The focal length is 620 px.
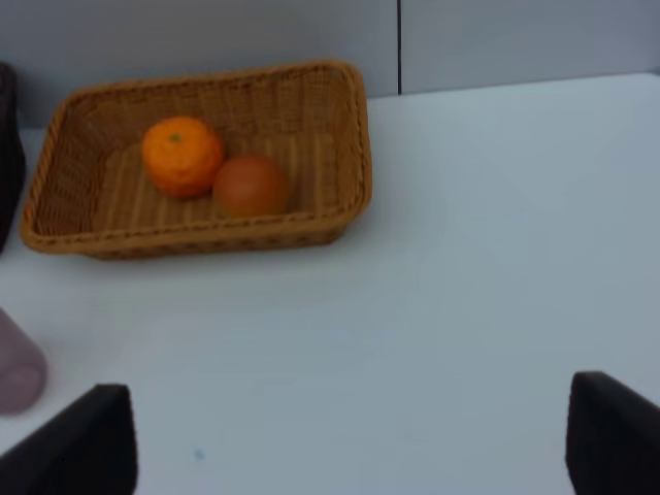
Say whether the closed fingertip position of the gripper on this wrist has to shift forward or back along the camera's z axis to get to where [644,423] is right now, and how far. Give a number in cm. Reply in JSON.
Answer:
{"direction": "back", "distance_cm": 2.5}

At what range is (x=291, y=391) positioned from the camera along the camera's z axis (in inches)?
18.91

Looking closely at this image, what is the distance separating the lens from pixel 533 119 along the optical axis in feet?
2.059

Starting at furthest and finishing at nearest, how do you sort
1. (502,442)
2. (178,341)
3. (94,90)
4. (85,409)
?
1. (94,90)
2. (178,341)
3. (502,442)
4. (85,409)

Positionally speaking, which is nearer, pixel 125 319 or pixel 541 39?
pixel 125 319

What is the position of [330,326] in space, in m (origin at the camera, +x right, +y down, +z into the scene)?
(0.001, 0.061, 0.511)

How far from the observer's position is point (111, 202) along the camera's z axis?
601mm

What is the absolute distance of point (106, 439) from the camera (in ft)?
0.353

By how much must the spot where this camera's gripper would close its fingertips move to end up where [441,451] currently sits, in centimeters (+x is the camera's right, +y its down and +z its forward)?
(7.5, 11.0, 32.2)

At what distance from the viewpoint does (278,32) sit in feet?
1.955

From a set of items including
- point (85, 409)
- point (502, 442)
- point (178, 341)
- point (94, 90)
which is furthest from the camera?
point (94, 90)

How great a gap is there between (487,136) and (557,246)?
145 millimetres

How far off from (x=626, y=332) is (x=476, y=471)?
16.3 cm

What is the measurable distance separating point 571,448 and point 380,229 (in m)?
0.450

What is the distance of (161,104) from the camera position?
0.615 metres

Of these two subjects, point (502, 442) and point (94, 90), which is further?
point (94, 90)

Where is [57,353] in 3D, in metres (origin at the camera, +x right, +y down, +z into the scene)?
(-0.226, 0.084, 0.522)

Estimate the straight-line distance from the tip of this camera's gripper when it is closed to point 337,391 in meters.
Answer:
0.365

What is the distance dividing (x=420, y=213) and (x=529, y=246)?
100mm

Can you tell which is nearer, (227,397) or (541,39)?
(227,397)

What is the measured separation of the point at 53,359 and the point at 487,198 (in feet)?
1.320

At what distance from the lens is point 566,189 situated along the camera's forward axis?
571 mm

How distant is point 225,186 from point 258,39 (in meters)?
0.162

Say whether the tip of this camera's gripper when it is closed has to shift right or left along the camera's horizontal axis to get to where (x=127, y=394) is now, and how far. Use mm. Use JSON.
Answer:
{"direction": "left", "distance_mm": 42}

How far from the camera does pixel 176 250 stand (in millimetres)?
551

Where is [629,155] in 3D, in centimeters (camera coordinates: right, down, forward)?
(28.2, -9.1, 58.8)

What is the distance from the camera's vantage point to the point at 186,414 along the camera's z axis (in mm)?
478
